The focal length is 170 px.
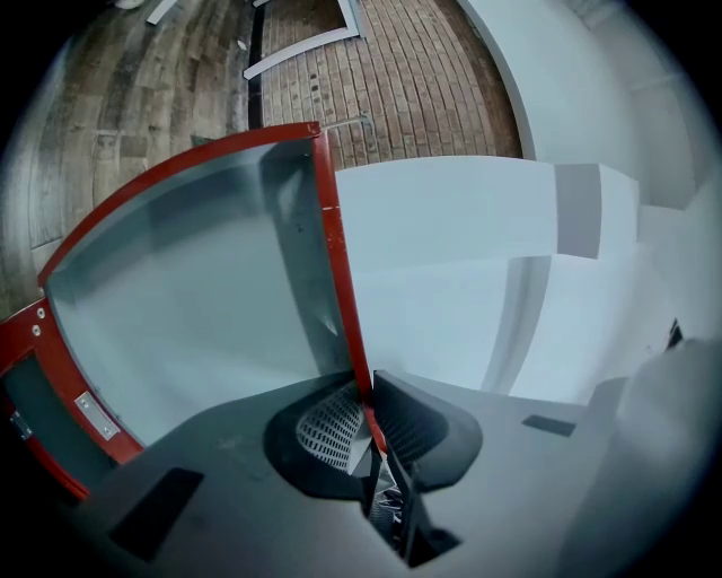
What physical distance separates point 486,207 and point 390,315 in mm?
704

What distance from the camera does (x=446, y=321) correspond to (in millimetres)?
913

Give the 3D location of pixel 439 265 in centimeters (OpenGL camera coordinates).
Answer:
(38.3, 10.6, -80.8)

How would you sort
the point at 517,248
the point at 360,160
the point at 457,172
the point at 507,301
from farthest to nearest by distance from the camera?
the point at 507,301, the point at 360,160, the point at 517,248, the point at 457,172

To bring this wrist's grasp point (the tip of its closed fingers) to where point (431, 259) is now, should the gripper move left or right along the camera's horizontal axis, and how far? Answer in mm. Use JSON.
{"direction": "right", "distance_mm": 264}

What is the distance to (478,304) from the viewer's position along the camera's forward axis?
2.776 ft

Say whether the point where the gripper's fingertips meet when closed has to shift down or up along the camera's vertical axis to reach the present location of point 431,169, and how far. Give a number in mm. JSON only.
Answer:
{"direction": "up", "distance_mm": 478}

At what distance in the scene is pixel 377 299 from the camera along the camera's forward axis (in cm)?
93.1

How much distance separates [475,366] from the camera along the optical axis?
1.004 metres

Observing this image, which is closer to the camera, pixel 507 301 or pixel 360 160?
pixel 360 160

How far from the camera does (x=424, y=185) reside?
548 millimetres

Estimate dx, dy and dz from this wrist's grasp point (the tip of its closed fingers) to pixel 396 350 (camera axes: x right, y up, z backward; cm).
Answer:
(20.7, -35.4, -93.3)

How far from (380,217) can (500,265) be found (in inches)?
27.07

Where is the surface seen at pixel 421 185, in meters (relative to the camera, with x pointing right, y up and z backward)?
(0.213, 0.369, -0.550)

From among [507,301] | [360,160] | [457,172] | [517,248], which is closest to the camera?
[457,172]

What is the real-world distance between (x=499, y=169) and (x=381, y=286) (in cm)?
74.5

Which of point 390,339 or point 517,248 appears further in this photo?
point 390,339

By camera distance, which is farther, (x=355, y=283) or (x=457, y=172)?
(x=355, y=283)

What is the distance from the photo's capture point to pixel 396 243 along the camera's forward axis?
642 mm

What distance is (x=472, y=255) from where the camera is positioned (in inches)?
24.17

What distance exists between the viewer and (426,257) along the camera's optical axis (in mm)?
646

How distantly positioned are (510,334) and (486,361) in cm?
25.1

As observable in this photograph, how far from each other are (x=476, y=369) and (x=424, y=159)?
1302 mm

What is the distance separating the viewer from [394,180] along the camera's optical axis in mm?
557

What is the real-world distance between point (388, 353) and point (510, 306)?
0.810 metres

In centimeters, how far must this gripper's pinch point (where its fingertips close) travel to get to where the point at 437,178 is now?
66.8

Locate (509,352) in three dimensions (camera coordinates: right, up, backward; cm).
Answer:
(100.2, -45.1, -91.3)
